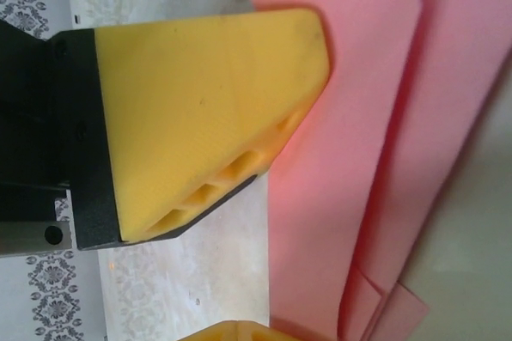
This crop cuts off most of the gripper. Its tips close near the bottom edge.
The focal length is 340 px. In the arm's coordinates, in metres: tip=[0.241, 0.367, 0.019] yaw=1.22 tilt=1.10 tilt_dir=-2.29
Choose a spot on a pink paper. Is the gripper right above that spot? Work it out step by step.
Pink paper: pixel (321, 175)
Going straight down, the gripper lands at: (271, 328)
Offset right in the picture ≈ 0.023 m
Offset up in the picture ≈ 0.045 m
Picture right, in the arm's axes = (cos(yaw), sin(yaw)) = (cos(1.22), sin(1.22)) = (0.344, 0.939)
Picture up, in the arm's axes = (-sin(yaw), cos(yaw)) = (-0.939, 0.344)
Move = offset right × picture right + offset up × picture up = 0.023 × (0.344, 0.939) + 0.045 × (-0.939, 0.344) = (-0.034, 0.037) m
Target = tip + move = (0.241, 0.367) + (-0.034, 0.037) = (0.207, 0.404) m
Length of the move = √((-0.034)² + 0.037²) = 0.050 m
Lined up (within 0.02 m)? 0.050 ≥ 0.02, so no
